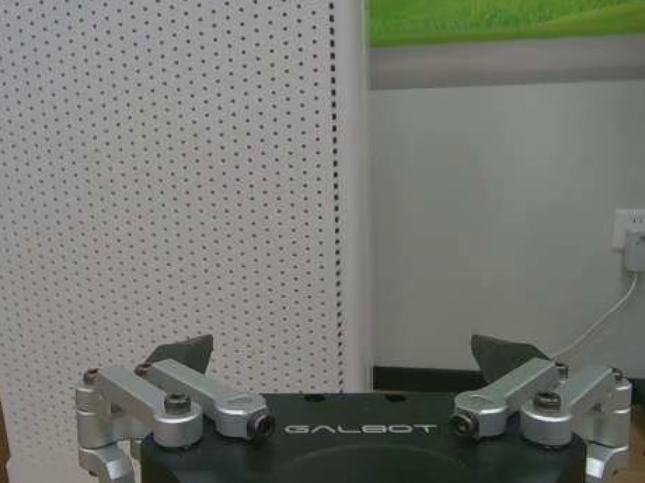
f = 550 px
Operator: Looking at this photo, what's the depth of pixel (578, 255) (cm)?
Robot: 116.5
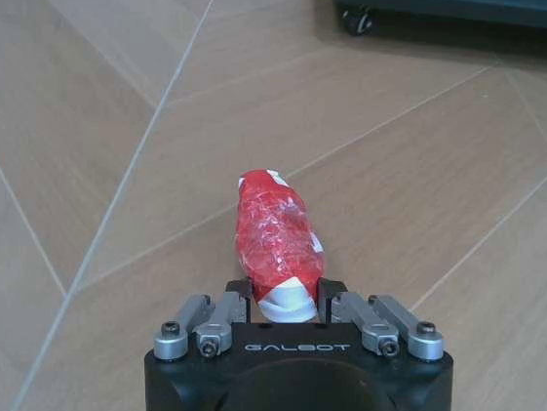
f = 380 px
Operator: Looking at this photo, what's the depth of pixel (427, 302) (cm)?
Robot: 25.7
